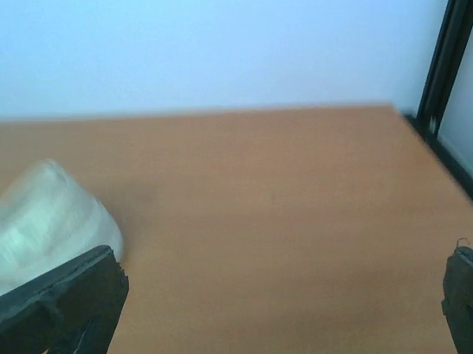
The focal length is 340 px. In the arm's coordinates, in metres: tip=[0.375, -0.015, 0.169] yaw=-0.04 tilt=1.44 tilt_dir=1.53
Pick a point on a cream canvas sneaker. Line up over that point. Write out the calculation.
Cream canvas sneaker: at (53, 222)
Where the gripper would land: below the picture
Offset right in the picture ≈ -0.166 m
Offset up in the picture ≈ 0.112 m
Picture right, in the arm's axes = (cos(yaw), sin(yaw)) = (cos(-0.04), sin(-0.04)) = (0.999, -0.040)
Picture up, in the arm's axes = (-sin(yaw), cos(yaw)) = (0.040, 0.999)
Move = offset right · picture right + offset up · picture up = -0.166 · (0.999, -0.040) + 0.112 · (0.040, 0.999) = (-0.161, 0.119) m
New position = tip + move = (0.375, -0.015) + (-0.161, 0.119) = (0.214, 0.104) m
Distance to move = √((-0.161)² + 0.119²) = 0.200 m
Lined up already (within 0.02 m)? 0.200 ≥ 0.02, so no
